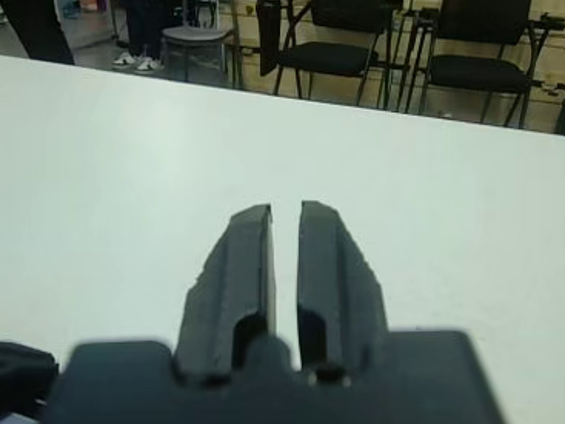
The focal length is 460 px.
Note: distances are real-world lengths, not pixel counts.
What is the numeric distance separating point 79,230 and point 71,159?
0.446ft

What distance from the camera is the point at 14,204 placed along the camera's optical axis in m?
0.377

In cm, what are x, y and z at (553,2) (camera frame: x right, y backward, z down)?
(143.5, -245.7, -110.8)

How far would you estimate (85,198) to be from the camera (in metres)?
0.391

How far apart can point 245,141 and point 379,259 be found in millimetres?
238

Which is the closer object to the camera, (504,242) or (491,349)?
(491,349)

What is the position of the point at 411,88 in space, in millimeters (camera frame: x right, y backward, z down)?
(698, -2495, -663)

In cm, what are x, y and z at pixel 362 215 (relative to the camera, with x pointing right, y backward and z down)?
(6.6, -37.8, 0.3)

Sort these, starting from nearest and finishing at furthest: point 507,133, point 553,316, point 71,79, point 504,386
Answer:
1. point 504,386
2. point 553,316
3. point 507,133
4. point 71,79

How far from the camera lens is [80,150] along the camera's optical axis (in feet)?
1.551

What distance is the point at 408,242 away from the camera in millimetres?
344

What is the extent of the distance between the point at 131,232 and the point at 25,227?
0.081 meters

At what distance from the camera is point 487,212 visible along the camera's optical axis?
1.265 ft

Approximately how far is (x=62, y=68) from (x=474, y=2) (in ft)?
7.261

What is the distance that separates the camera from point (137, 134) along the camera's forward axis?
51.1cm

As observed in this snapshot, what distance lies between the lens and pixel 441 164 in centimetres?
46.6

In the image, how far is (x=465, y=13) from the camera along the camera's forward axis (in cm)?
234.3

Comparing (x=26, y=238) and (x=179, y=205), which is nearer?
(x=26, y=238)

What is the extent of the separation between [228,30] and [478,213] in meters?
2.615

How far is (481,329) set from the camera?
268mm

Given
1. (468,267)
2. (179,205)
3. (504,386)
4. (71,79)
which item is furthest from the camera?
(71,79)

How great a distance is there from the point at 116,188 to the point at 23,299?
14.4 centimetres

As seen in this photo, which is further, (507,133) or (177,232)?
(507,133)
